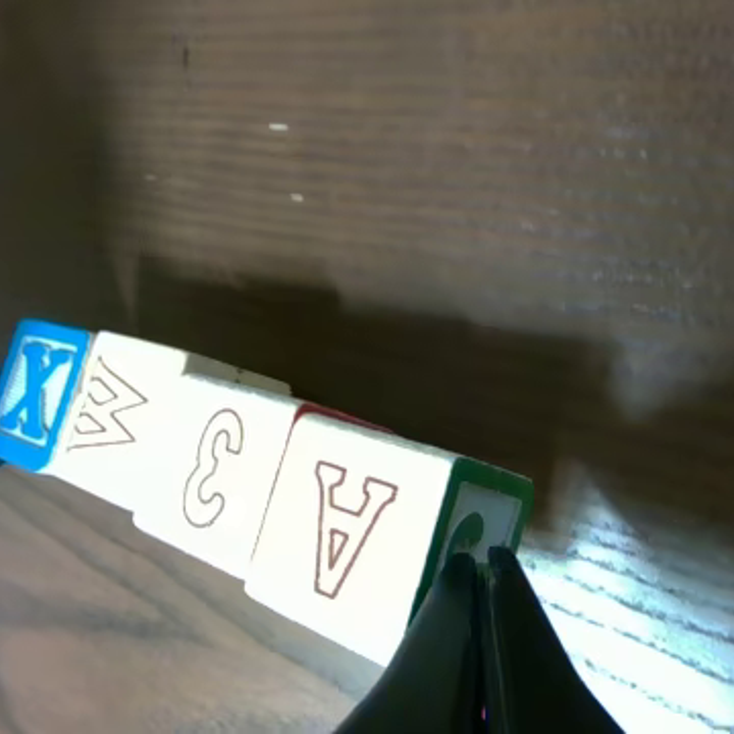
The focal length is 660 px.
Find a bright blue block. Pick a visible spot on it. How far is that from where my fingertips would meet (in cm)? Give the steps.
Where the fingertips would meet: pixel (461, 607), depth ≈ 9.5 cm
Bright blue block: pixel (49, 345), depth ≈ 13.8 cm
Ahead = object depth - fingertip depth = 13.8 - 9.5 = 4.3 cm
Right of the fingertips ≈ -8.6 cm
Down from the fingertips ≈ -3.9 cm
Total distance = √(ahead² + right² + down²) = √(4.3² + (-8.6)² + (-3.9)²) = 10.4 cm
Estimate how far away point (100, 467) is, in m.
0.123
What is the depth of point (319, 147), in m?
0.148
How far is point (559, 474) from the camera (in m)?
0.125
